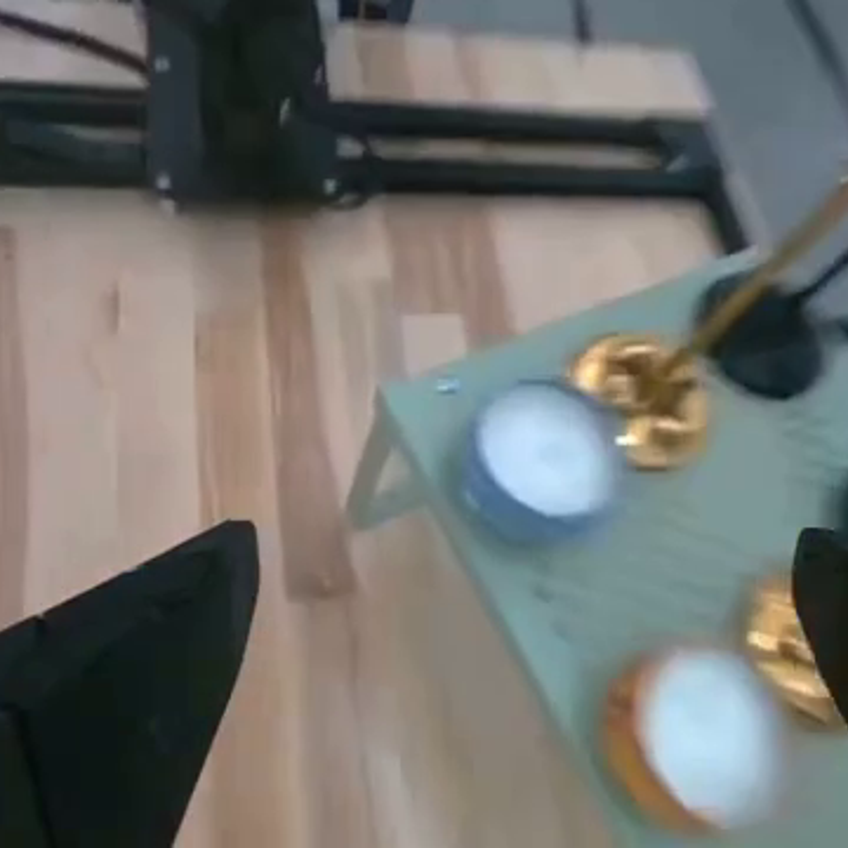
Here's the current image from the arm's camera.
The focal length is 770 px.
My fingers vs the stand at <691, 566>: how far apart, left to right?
right: 0.085 m
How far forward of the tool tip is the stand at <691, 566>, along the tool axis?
0.176 m
